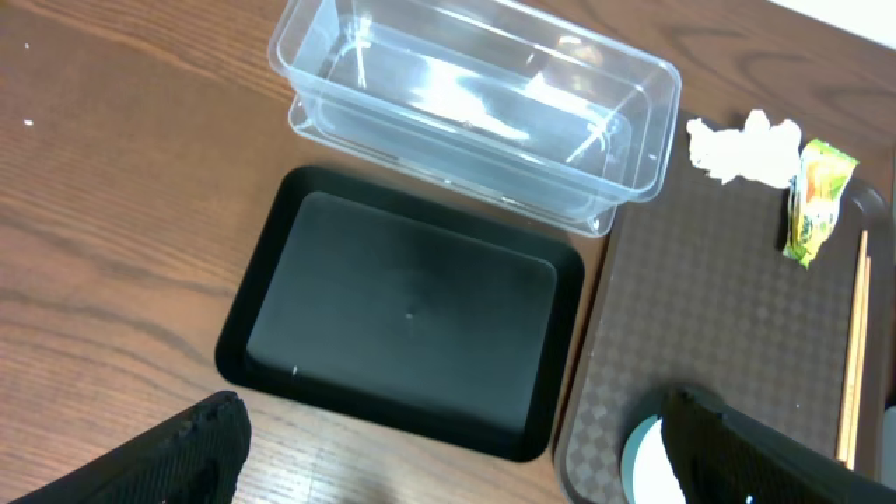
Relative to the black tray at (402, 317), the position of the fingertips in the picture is lower.
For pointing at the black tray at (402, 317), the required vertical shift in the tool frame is down.
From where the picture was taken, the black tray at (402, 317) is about 399 mm away.
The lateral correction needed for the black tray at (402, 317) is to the left.
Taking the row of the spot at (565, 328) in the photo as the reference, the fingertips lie below it.
